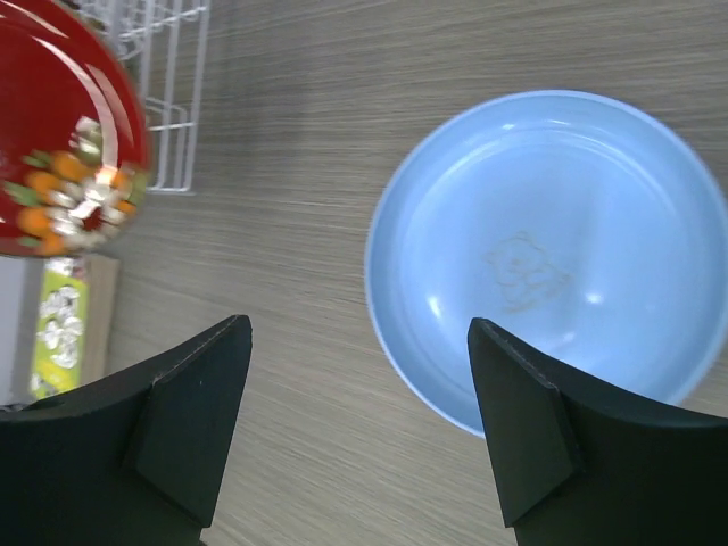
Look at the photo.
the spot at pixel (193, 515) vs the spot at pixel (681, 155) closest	spot at pixel (193, 515)
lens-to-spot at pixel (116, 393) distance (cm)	8.0
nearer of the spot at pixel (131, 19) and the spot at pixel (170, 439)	spot at pixel (170, 439)
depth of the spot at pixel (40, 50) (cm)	23.7
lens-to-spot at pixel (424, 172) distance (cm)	28.8
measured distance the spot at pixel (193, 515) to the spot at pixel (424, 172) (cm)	23.6
